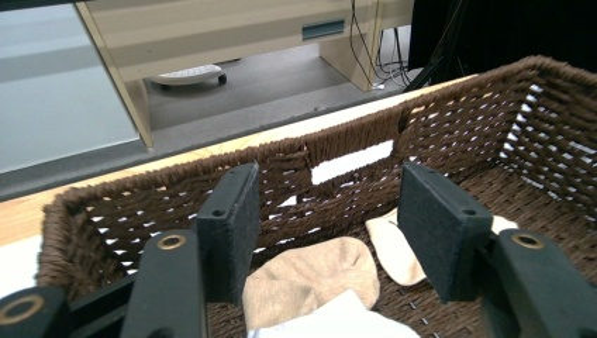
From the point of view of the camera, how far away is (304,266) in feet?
0.787

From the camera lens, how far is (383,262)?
24.9 cm

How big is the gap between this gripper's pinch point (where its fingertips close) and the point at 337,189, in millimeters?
136

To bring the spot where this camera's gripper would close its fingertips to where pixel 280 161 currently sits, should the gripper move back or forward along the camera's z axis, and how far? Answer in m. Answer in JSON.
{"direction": "forward", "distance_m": 0.097}

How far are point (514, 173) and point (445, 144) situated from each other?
10.4 centimetres

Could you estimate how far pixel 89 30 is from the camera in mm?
1051

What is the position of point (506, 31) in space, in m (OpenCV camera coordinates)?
(0.849, -0.563, 1.242)

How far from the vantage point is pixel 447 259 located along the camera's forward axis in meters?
0.074

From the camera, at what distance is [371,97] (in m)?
1.649

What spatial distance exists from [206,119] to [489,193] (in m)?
1.464

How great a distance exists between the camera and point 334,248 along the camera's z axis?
0.254m

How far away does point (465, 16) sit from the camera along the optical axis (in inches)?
47.86

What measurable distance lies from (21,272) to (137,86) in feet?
4.874

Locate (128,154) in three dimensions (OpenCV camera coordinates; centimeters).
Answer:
(-75.8, -6.6, 135.4)

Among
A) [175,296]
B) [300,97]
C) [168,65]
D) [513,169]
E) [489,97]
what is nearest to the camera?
[175,296]

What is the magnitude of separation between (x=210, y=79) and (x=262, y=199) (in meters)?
1.855

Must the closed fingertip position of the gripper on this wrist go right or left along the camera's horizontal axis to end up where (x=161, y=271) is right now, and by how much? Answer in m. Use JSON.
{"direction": "left", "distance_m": 0.036}

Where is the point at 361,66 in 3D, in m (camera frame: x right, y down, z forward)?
(0.333, -0.548, 1.638)

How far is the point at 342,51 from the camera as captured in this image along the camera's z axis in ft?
5.820

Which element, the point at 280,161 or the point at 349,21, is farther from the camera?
the point at 349,21

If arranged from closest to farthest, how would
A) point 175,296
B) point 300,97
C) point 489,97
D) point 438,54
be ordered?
point 175,296 < point 489,97 < point 438,54 < point 300,97

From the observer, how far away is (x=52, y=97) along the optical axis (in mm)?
1127

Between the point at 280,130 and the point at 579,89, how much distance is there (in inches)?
12.38

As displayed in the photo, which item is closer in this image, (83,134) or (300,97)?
(83,134)

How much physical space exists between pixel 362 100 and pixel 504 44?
2.156ft

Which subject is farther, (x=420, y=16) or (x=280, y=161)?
(x=420, y=16)

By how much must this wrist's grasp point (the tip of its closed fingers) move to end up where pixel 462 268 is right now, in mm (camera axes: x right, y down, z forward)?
(29, 16, -41)
